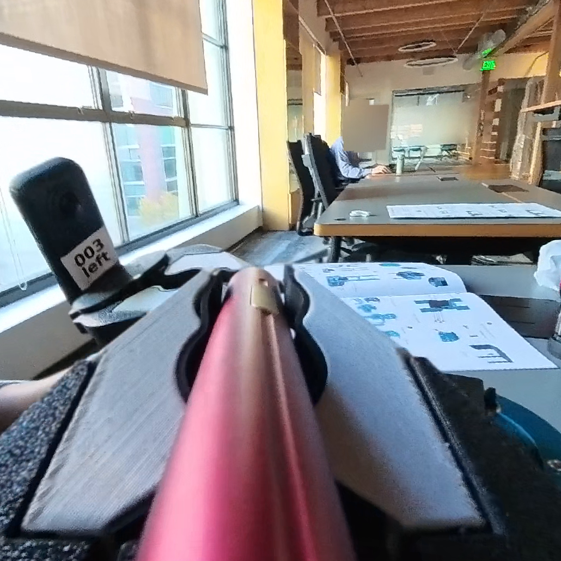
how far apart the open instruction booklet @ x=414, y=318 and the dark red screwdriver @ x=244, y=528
20.3 inches.
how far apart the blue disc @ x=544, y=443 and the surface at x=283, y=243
173.6 inches.
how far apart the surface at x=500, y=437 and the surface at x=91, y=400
2.9 inches.
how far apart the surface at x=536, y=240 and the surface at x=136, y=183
109.2 inches.
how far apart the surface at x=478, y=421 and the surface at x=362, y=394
0.8 inches.
